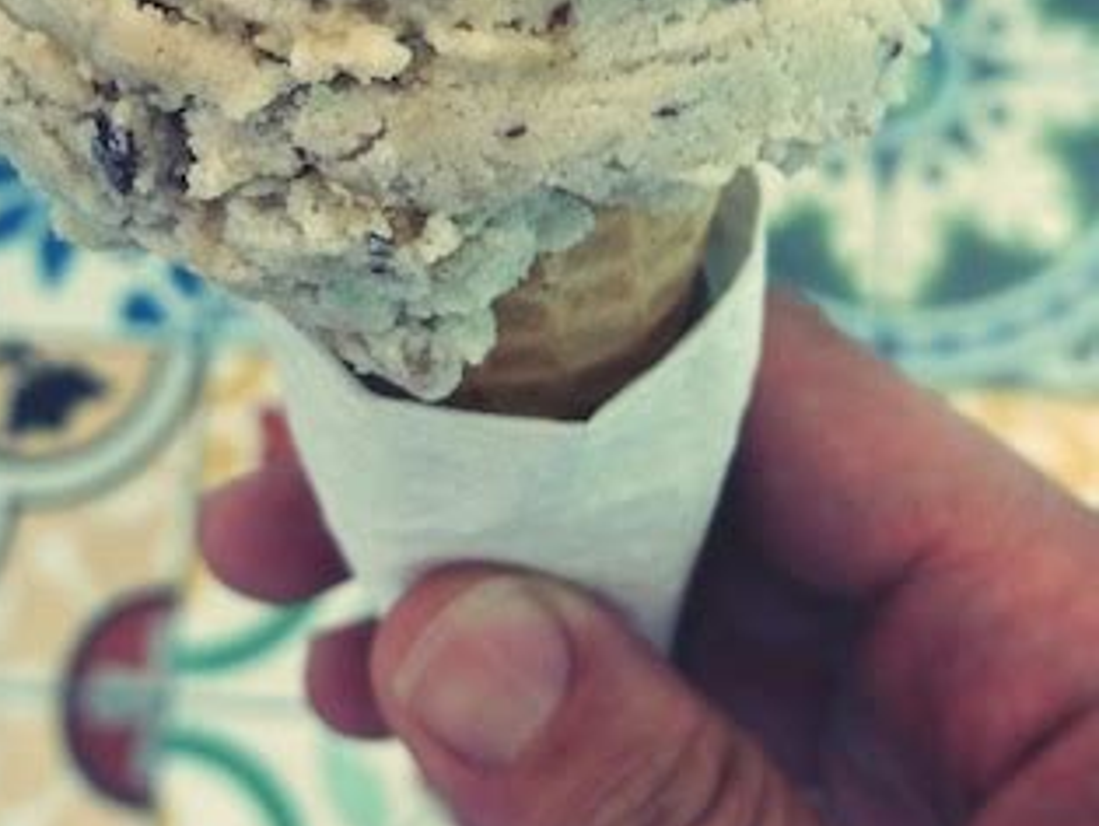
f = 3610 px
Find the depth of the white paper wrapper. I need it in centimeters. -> Its depth is about 32.9 centimeters.
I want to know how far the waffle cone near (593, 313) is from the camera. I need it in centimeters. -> The depth is 31.9 centimeters.
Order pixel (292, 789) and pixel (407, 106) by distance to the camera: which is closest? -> Pixel (407, 106) sits closer.
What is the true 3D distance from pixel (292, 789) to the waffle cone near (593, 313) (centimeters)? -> Straight line: 18.1 centimeters.
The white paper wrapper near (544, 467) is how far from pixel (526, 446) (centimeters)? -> The distance is about 0.6 centimeters.
